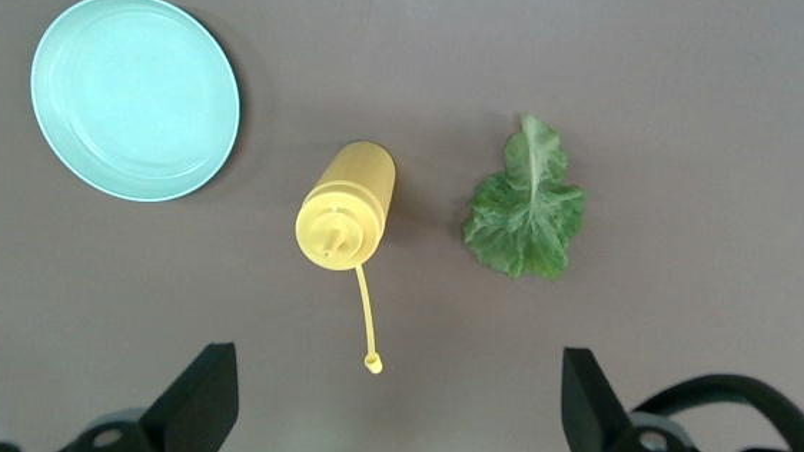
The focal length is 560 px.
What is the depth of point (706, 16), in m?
0.518
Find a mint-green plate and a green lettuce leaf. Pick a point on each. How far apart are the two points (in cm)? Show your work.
Mint-green plate: at (133, 87), depth ≈ 53.9 cm
Green lettuce leaf: at (525, 219), depth ≈ 55.1 cm
Offset in the image plane ≈ 40.7 cm
Depth offset = 55.1 - 53.9 = 1.2 cm
Total distance = √(offset in the image plane² + depth offset²) = √(40.7² + 1.2²) = 40.7 cm
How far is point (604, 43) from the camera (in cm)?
52.6
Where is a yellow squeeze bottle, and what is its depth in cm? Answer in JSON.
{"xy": [341, 220], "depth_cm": 39.1}
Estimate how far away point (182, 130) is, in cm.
54.9
